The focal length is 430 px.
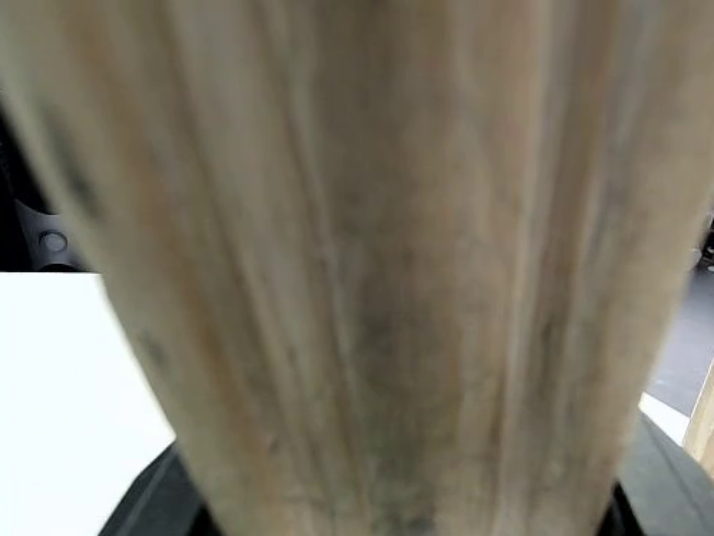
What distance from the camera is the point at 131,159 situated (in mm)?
41

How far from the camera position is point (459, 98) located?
0.037 m

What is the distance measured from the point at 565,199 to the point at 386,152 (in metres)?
0.017

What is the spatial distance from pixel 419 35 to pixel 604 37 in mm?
15

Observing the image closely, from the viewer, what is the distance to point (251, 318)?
45 mm

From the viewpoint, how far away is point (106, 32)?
1.51 inches

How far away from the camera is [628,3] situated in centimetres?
3.5

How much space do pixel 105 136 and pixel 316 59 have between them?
19mm

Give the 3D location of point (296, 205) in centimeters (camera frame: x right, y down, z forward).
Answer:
(-0.5, -0.5, 4.1)

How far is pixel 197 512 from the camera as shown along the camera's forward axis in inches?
2.25

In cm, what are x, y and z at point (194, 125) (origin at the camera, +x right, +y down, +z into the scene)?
(-1.3, -1.2, 4.0)

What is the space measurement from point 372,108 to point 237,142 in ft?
0.039

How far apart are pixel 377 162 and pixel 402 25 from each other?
0.034ft

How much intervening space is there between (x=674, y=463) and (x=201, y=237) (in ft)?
0.224

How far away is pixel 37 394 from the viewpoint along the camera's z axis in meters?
0.355

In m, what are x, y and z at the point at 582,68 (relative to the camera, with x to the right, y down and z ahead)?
(0.019, -0.016, 0.036)

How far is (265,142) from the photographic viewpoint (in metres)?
0.040

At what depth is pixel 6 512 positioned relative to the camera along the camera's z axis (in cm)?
24.4
